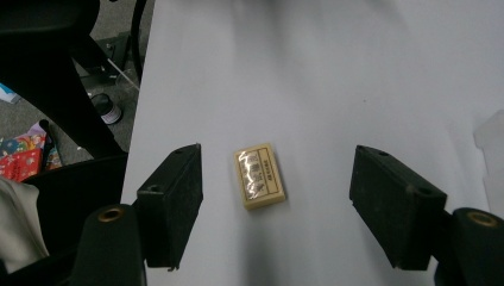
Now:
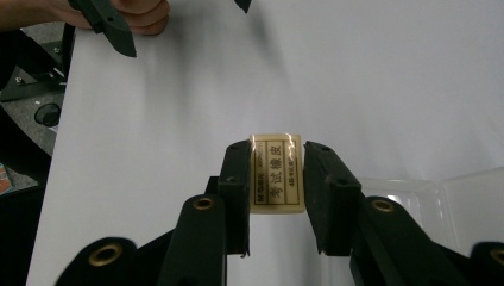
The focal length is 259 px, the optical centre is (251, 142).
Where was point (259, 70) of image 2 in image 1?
[367, 14]
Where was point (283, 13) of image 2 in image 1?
out of view
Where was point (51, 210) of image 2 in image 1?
[138, 153]
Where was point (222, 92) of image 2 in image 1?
[326, 35]
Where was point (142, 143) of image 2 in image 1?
[236, 87]
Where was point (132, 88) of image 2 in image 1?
[220, 34]
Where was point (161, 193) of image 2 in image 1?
[263, 138]
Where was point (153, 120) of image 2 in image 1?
[247, 64]
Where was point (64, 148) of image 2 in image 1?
[149, 91]
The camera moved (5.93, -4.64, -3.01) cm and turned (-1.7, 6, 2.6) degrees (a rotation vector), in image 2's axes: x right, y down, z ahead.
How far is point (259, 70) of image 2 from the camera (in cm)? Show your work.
Same point in image 1: (367, 14)
Lens distortion: small
Without the rotation = (367, 14) rotated by (1.7, -6, -2.6) degrees = (331, 5)
Parallax in x = 331 - 259 = 72 px
Pixels from centre = 331 - 251 = 80 px
Depth = (focal length * move right - pixels from centre * move ahead) / parallax = (259 * 5.93 - 80 * (-3.01)) / 72 = (1535.87 - (-240.8)) / 72 = 1776.67 / 72 = 24.7 cm
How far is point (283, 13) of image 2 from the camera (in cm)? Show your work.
Same point in image 1: out of view, so can't triangulate
Depth by eye ≈ 27.3 cm
